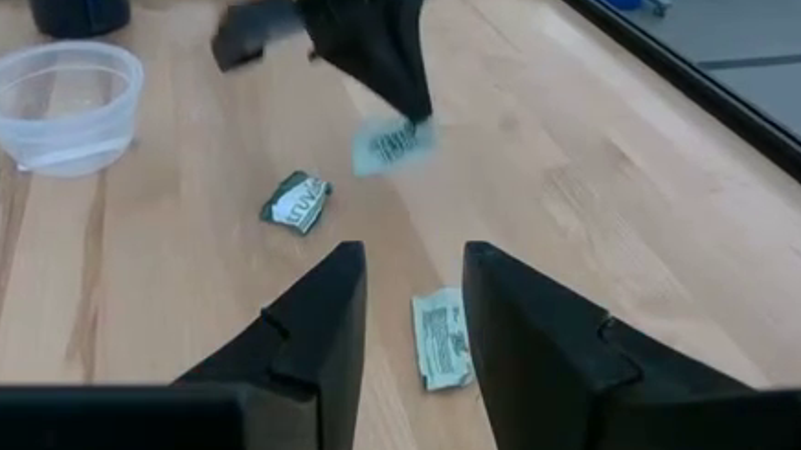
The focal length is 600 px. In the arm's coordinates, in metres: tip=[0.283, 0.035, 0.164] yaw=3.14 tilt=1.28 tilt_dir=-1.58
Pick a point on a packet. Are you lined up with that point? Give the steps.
Packet: at (441, 338)
Where the gripper would land, going straight down: below the picture
Error right in the picture ≈ 0.039 m
Error up in the picture ≈ 0.114 m
Picture right, in the arm's axes = (cos(yaw), sin(yaw)) = (cos(3.14), sin(3.14)) = (-1.000, 0.002)
Picture up, in the arm's axes = (-sin(yaw), cos(yaw)) = (-0.002, -1.000)
Move = error right × picture right + error up × picture up = 0.039 × (-1.000, 0.002) + 0.114 × (-0.002, -1.000) = (-0.039, -0.114) m
Goal = tip + move = (0.283, 0.035) + (-0.039, -0.114) = (0.244, -0.079) m
Distance to move = √((-0.039)² + (-0.114)²) = 0.120 m
Lined up (within 0.02 m)? 0.120 ≥ 0.02, so no
